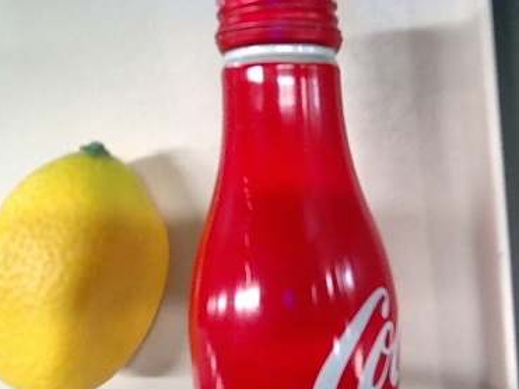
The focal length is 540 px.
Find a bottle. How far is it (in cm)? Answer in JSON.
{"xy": [293, 305], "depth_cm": 10.8}
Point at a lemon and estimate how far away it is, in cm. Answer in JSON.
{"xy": [69, 279], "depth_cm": 15.2}
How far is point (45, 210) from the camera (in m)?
0.152
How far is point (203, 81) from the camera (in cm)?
19.3
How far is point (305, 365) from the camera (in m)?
0.109
